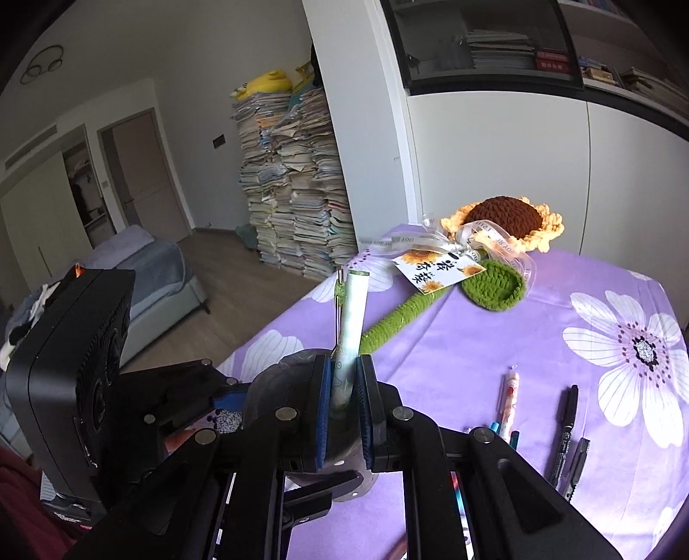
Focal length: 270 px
Prompt: Nearer to camera: the spot at 283,281, or the spot at 252,447?
Response: the spot at 252,447

Prompt: Taking depth into account, what's the distance between the spot at 352,459 and the spot at 486,136 in cm?
Response: 75.1 cm

Prompt: What is the direct line distance between the spot at 283,281 and the spot at 146,328 in cm?
Response: 84.5 cm

Prompt: What's the depth to the spot at 486,136 in cm?
Response: 53.3 cm

Prompt: How far is the spot at 130,329 from where the picture was taken in cm?
Response: 104.1 cm

Prompt: The spot at 246,370 closer than 10 cm to the lens? (yes/no)
Response: no

Prompt: How much distance separates the camera from the spot at 352,459 in cm?
Response: 10.6 cm

Prompt: What's the camera depth reading for the spot at 146,328 in cm?
Response: 111.4 cm

